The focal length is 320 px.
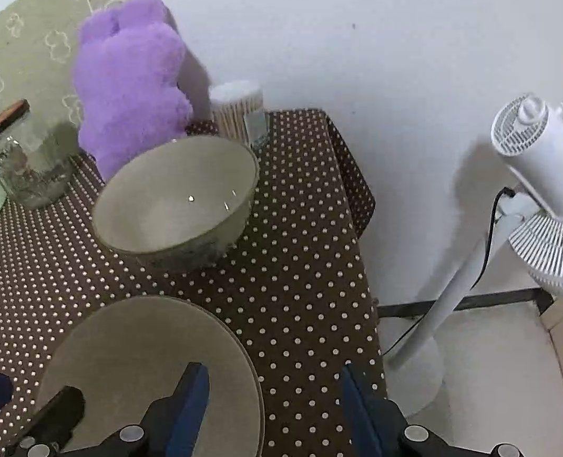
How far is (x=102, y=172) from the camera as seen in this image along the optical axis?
13.10 inches

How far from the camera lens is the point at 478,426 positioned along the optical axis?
682 mm

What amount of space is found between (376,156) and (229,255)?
33.3 centimetres

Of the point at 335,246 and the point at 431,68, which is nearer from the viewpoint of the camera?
the point at 335,246

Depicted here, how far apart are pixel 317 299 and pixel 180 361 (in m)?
0.114

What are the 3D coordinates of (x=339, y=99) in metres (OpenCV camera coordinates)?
(0.078, -0.180, 0.418)

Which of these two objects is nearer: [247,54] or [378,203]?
[247,54]

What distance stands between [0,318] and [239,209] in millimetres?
289

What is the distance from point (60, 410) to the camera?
0.097 metres

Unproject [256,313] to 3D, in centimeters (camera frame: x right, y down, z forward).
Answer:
(-1.7, 5.9, 22.1)

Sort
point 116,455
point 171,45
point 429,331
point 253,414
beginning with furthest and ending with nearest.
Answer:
point 429,331 → point 171,45 → point 253,414 → point 116,455

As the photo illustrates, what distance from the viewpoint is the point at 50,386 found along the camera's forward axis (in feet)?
0.404

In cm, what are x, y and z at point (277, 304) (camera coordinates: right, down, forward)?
(-0.3, 5.4, 22.4)

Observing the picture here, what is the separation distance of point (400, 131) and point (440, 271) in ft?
1.466

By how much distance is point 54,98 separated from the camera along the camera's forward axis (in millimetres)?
359

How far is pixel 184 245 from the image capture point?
0.179 m

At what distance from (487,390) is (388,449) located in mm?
1001

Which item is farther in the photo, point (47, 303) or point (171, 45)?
point (171, 45)

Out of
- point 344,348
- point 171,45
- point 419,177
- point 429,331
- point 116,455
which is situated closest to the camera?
point 116,455

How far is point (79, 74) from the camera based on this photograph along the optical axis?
283 millimetres

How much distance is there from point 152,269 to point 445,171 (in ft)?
1.605

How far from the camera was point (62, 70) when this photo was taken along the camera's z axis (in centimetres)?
33.2

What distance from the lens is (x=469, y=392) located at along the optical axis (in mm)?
755
